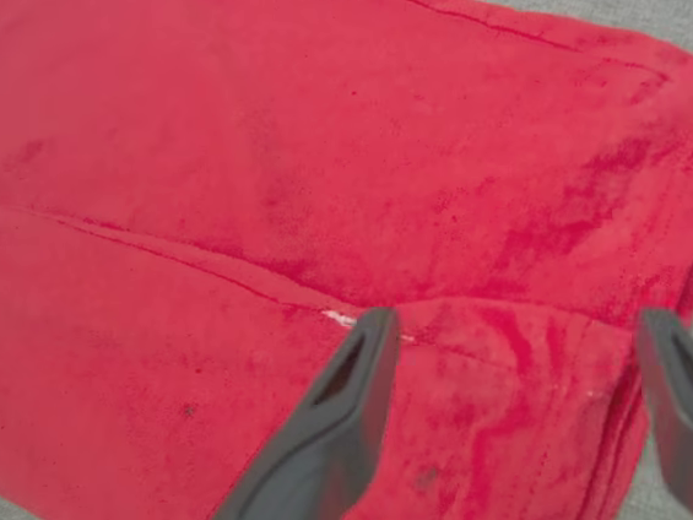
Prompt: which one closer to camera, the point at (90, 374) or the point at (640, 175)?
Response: the point at (640, 175)

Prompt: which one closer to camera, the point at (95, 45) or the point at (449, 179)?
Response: the point at (449, 179)

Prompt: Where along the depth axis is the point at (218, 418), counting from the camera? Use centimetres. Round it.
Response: about 19 centimetres

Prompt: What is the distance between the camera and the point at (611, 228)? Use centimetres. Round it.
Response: about 18 centimetres

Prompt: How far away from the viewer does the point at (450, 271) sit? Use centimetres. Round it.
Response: about 19 centimetres

